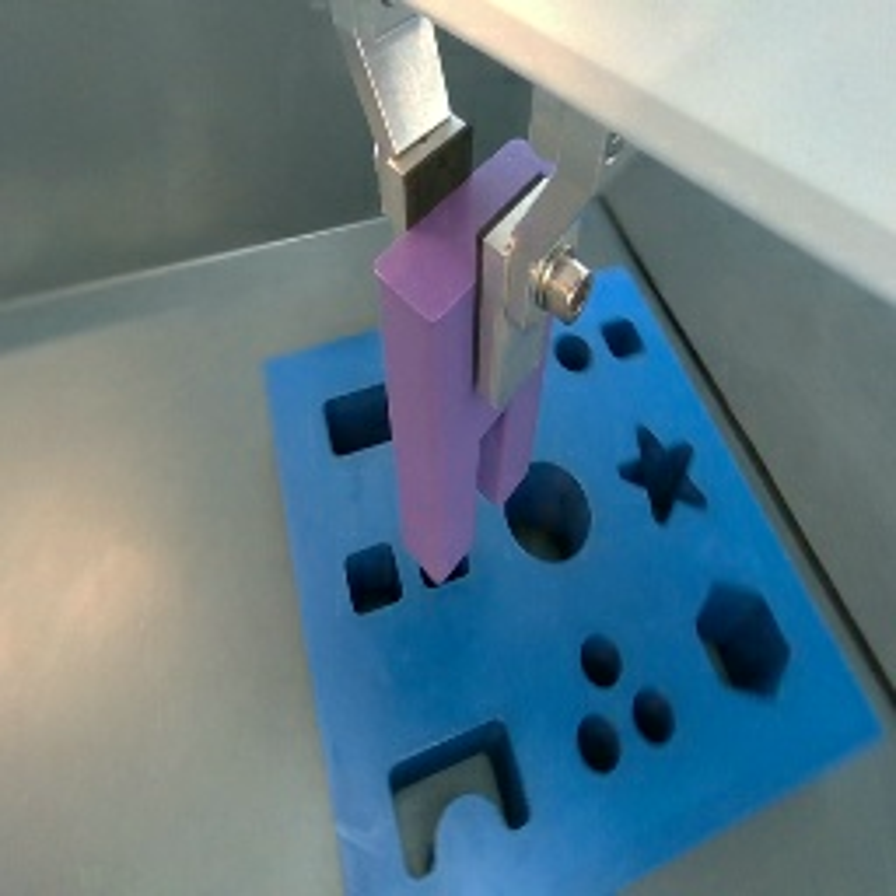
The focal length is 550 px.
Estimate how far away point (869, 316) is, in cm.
30.5
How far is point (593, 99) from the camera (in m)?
0.074
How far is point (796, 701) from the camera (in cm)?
23.8
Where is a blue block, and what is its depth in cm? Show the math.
Position in the image: (635, 659)
Edges: (309, 660), (776, 539)
Size in the image = √((776 − 309)² + (660 − 539)²) = 482 px
Physical size ≈ 23.1 cm
Depth = focal length × physical size ÷ size in the image = 550 × 23.1 ÷ 482 = 26.4 cm
